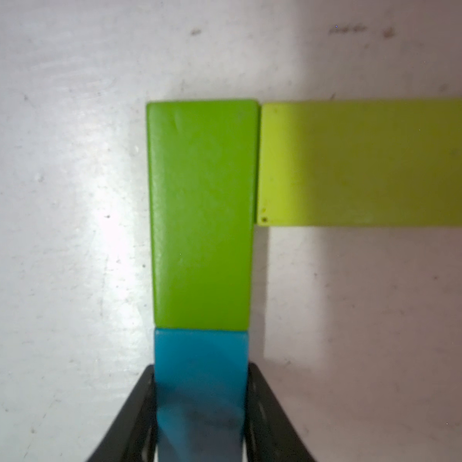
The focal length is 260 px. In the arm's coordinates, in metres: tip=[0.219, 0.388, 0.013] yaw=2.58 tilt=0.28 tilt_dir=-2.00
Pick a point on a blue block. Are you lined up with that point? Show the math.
Blue block: at (201, 349)
Going straight down, the gripper lands at: (206, 378)
Gap right in the image ≈ -0.001 m
Gap up in the image ≈ 0.019 m
Image right, in the arm's axes = (cos(yaw), sin(yaw)) = (cos(2.58), sin(2.58)) = (-0.846, 0.533)
Image up, in the arm's axes = (-sin(yaw), cos(yaw)) = (-0.533, -0.846)
Move = gap right * image right + gap up * image up = -0.001 * (-0.846, 0.533) + 0.019 * (-0.533, -0.846) = (-0.009, -0.017) m
New position = tip + move = (0.219, 0.388) + (-0.009, -0.017) = (0.210, 0.371) m
Distance to move = sqrt((-0.009)^2 + (-0.017)^2) = 0.019 m
Lined up (within 0.02 m)? 0.019 < 0.02, so yes
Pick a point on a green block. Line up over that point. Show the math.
Green block: at (203, 212)
Going straight down, the gripper lands at: (206, 378)
Gap right in the image ≈ -0.001 m
Gap up in the image ≈ 0.058 m
Image right, in the arm's axes = (cos(yaw), sin(yaw)) = (cos(2.58), sin(2.58)) = (-0.846, 0.533)
Image up, in the arm's axes = (-sin(yaw), cos(yaw)) = (-0.533, -0.846)
Move = gap right * image right + gap up * image up = -0.001 * (-0.846, 0.533) + 0.058 * (-0.533, -0.846) = (-0.030, -0.050) m
New position = tip + move = (0.219, 0.388) + (-0.030, -0.050) = (0.189, 0.338) m
Distance to move = sqrt((-0.030)^2 + (-0.050)^2) = 0.058 m
Lined up before moving (within 0.02 m)? 0.058 >= 0.02, so no
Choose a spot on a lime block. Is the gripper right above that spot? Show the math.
Lime block: at (379, 160)
Going straight down, the gripper lands at: (206, 378)
Gap right in the image ≈ 0.045 m
Gap up in the image ≈ 0.072 m
Image right, in the arm's axes = (cos(yaw), sin(yaw)) = (cos(2.58), sin(2.58)) = (-0.846, 0.533)
Image up, in the arm's axes = (-sin(yaw), cos(yaw)) = (-0.533, -0.846)
Move = gap right * image right + gap up * image up = 0.045 * (-0.846, 0.533) + 0.072 * (-0.533, -0.846) = (-0.076, -0.037) m
New position = tip + move = (0.219, 0.388) + (-0.076, -0.037) = (0.143, 0.351) m
Distance to move = sqrt((-0.076)^2 + (-0.037)^2) = 0.085 m
Lined up (within 0.02 m)? 0.085 >= 0.02, so no
